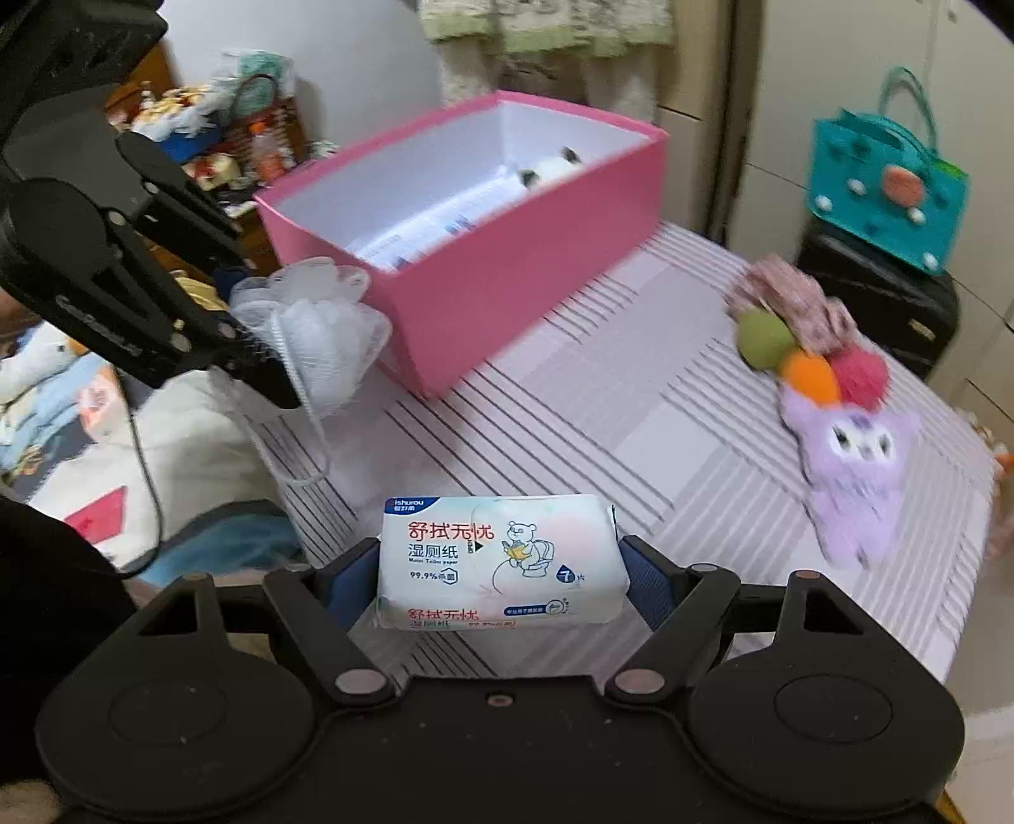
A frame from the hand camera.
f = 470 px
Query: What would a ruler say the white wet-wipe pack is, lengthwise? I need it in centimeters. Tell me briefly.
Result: Somewhere around 7.4 centimetres.
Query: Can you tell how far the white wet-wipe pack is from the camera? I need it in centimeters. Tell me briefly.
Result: 13.7 centimetres.
